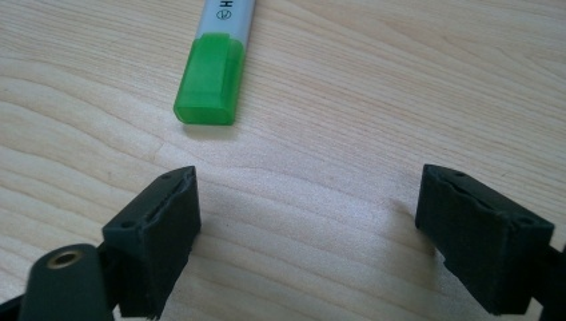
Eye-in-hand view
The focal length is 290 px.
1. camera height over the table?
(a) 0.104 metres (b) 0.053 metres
(a) 0.104 metres
